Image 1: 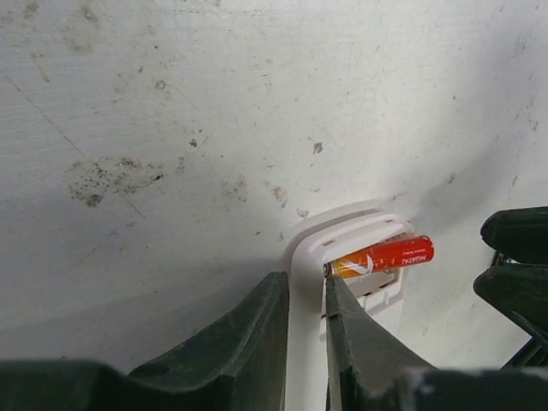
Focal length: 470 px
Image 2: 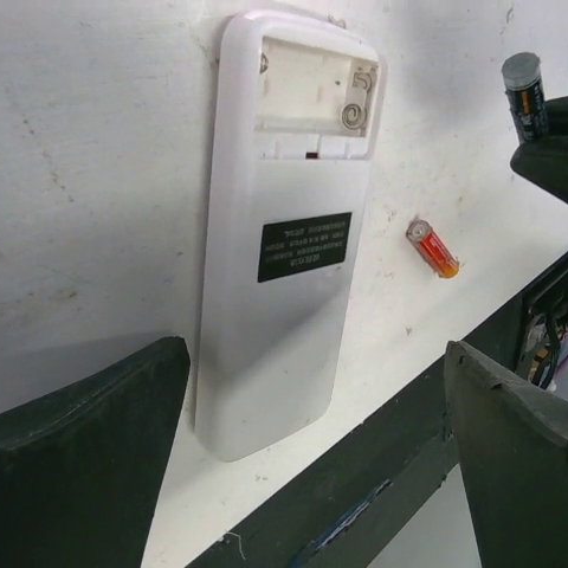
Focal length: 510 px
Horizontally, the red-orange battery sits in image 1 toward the right.
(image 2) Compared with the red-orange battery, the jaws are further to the left in the image.
